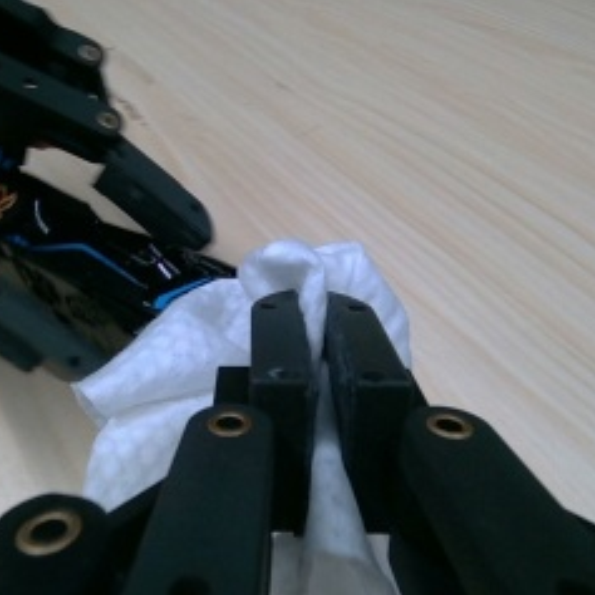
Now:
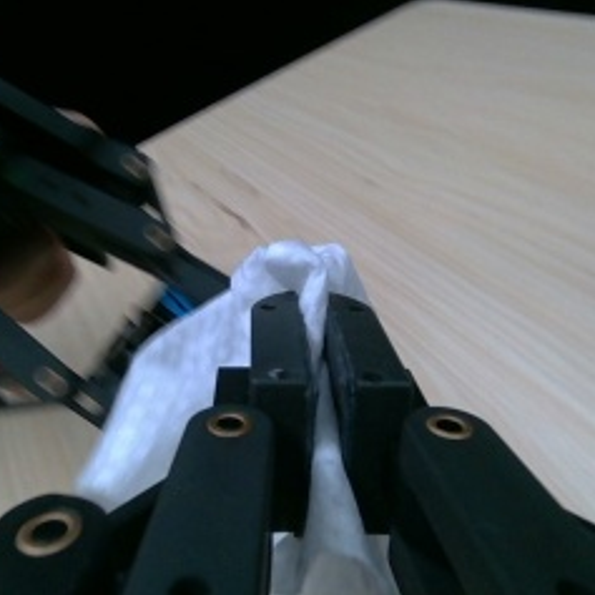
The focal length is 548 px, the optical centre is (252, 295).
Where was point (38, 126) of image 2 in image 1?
moved
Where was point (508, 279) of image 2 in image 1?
[427, 209]
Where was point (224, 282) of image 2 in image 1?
moved
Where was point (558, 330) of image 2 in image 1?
[476, 267]
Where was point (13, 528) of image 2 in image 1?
on the gripper
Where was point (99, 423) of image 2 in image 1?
moved
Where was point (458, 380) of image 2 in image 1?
hidden
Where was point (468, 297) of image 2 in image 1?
[383, 223]
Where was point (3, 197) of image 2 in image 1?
moved
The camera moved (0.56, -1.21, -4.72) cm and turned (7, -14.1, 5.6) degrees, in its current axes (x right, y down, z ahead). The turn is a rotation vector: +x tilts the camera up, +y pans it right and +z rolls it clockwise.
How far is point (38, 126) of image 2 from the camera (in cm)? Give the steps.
In image 1: it moved, so can't triangulate
Depth by eye ≈ 15.1 cm
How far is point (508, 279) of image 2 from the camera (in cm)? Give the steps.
In image 1: (427, 209)
Lens distortion: small
Corrected for the turn = (427, 209) rotated by (-7, 14.1, -5.6) degrees = (580, 245)
Parallax in x = 580 - 508 = 72 px
Pixels from centre = 580 - 252 = 328 px
Depth = (focal length × move right - pixels from centre × move ahead) / parallax = (548 × 0.56 - 328 × (-4.72)) / 72 = (306.88 - (-1548.16)) / 72 = 1855.04 / 72 = 25.8 cm
